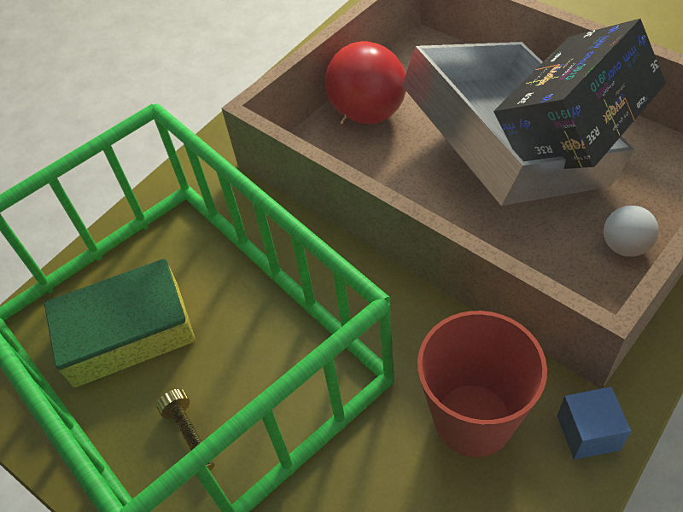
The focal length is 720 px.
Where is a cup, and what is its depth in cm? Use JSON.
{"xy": [480, 379], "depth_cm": 54.2}
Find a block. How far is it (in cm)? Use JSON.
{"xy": [593, 422], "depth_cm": 49.2}
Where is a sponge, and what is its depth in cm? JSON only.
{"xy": [117, 322], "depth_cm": 57.2}
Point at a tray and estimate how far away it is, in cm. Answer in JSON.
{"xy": [476, 137], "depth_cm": 60.1}
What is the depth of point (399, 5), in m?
0.778
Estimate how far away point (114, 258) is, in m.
0.661
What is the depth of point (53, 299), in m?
0.591
